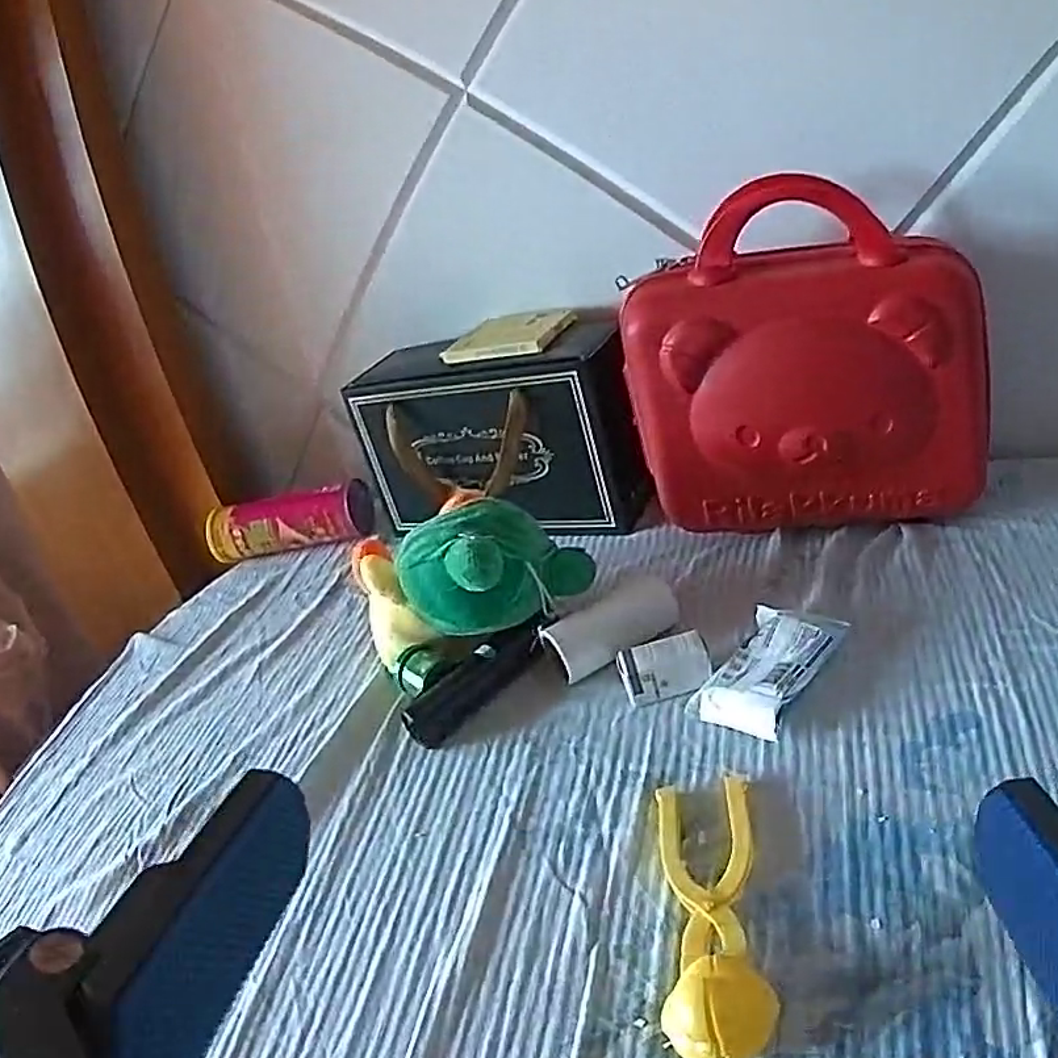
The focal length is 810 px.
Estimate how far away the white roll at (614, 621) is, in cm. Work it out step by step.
Real span ~ 9.9 cm
Edges: (558, 655), (671, 588)
Apparent span = sqrt((671 - 558)**2 + (655 - 588)**2) = 131 px
Distance from the camera = focal length * real span / apparent span = 810 * 9.9 / 131 = 61.2 cm
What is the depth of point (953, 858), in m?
0.409
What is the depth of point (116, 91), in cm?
74.2
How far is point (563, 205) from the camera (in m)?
0.742
